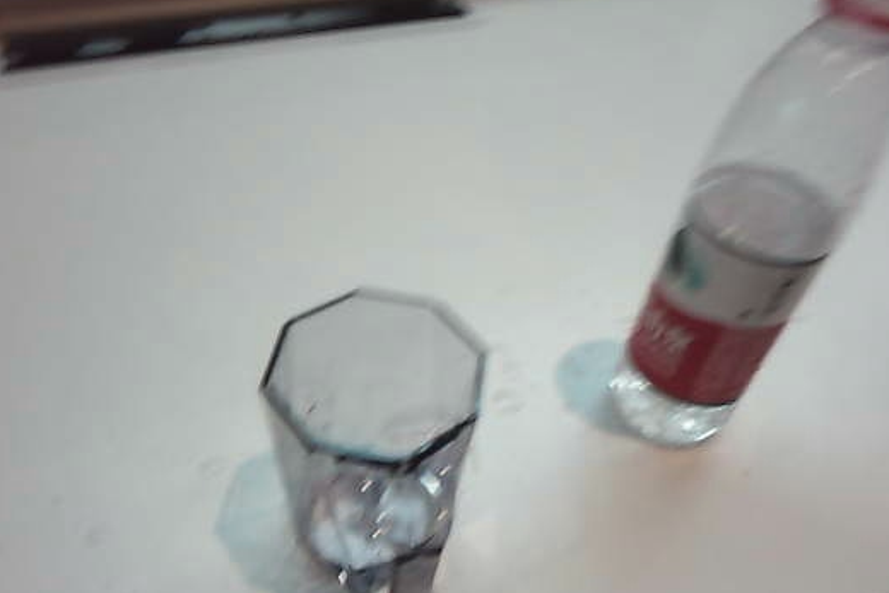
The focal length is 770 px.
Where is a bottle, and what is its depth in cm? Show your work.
Pixel: (787, 170)
Endpoints: (706, 157), (841, 227)
Size in the image = sqrt((841 - 706)**2 + (227 - 157)**2) = 152 px
Real size ~ 5.8 cm
Distance from the camera = focal length * real size / size in the image = 770 * 5.8 / 152 = 29.4 cm
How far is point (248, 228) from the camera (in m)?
0.481
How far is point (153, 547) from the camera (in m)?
0.338
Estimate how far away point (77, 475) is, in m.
0.357
